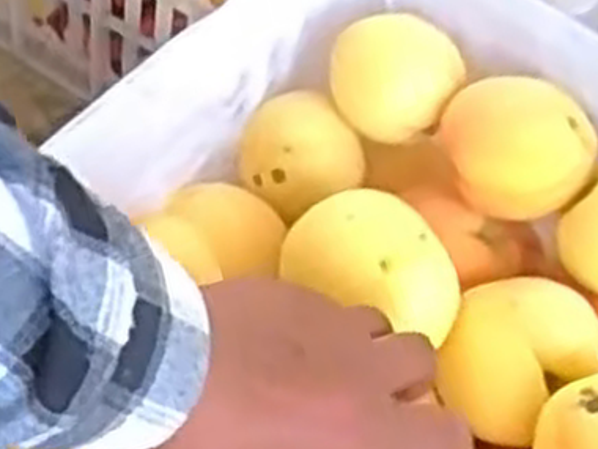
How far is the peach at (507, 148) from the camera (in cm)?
55.2
